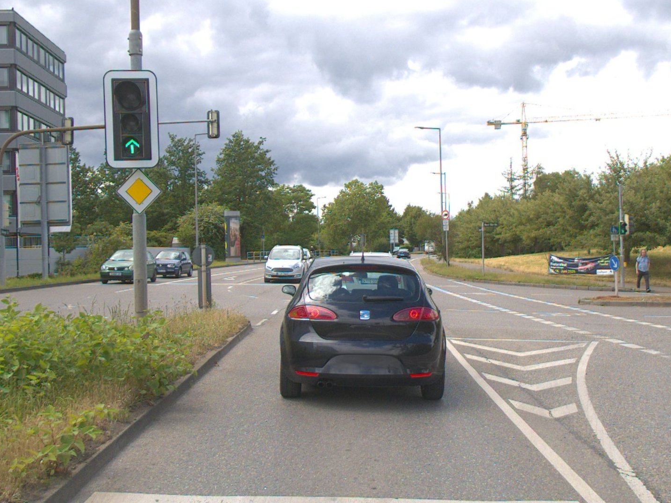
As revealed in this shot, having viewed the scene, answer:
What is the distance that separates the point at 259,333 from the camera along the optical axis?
14.0 m

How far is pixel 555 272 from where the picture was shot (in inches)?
1624

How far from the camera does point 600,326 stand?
15438 mm

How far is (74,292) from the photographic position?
27411 mm

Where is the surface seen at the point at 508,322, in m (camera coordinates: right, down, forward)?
(3.77, 1.48, 16.51)

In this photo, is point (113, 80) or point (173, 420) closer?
point (173, 420)

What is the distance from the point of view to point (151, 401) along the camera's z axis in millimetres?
6918

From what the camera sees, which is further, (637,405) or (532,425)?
(637,405)

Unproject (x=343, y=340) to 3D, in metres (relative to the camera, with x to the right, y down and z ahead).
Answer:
(0.08, 0.80, 7.17)

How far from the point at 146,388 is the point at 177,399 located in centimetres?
62

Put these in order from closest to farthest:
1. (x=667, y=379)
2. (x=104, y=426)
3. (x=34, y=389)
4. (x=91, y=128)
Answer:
(x=104, y=426) → (x=34, y=389) → (x=667, y=379) → (x=91, y=128)

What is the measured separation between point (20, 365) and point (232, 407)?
92.5 inches

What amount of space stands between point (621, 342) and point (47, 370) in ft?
31.4

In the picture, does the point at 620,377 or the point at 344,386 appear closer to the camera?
the point at 344,386

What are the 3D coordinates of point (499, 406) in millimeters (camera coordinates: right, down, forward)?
(1648, 1486, 7631)

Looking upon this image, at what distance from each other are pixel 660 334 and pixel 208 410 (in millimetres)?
9980

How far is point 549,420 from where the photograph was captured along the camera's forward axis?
7.02m

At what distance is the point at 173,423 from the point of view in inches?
272

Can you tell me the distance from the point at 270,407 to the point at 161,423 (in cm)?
115

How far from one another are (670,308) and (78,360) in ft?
58.0

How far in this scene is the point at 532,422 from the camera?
697cm

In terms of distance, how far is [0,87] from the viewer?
2672 inches

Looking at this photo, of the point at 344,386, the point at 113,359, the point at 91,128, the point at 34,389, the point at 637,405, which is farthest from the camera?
the point at 91,128
